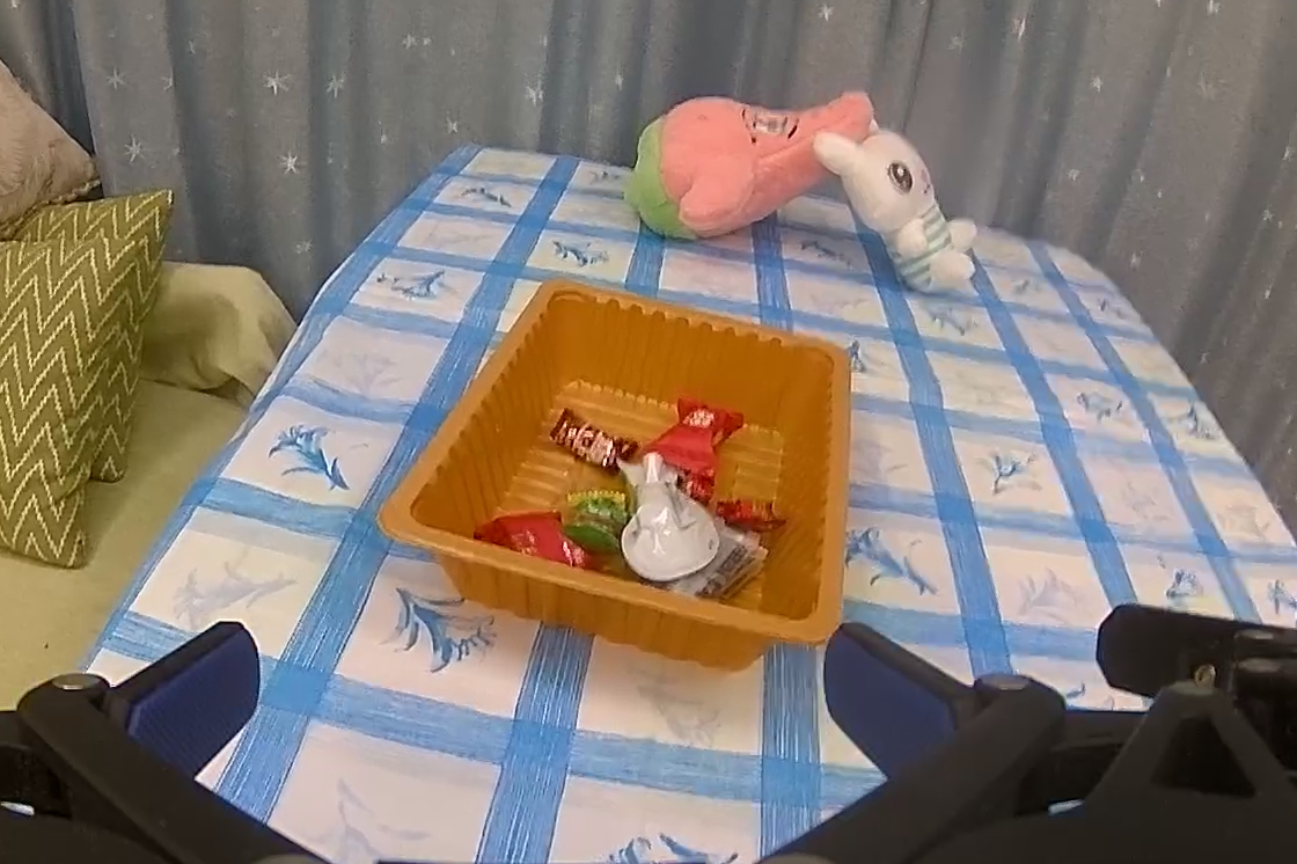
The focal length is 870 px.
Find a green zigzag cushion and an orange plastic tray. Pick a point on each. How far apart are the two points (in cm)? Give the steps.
Green zigzag cushion: pixel (12, 383), depth ≈ 83.6 cm
Orange plastic tray: pixel (492, 430), depth ≈ 48.8 cm
Gap in the image plane ≈ 56.6 cm
Depth gap = 83.6 - 48.8 = 34.8 cm
Straight-line distance = √(gap in the image plane² + depth gap²) = √(56.6² + 34.8²) = 66.4 cm
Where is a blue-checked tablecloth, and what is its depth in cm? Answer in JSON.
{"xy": [1031, 453], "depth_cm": 58.0}
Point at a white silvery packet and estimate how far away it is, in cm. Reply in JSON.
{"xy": [666, 528], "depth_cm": 44.6}
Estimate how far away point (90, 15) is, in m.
0.998
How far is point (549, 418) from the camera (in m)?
0.572
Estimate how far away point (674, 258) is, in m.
0.787
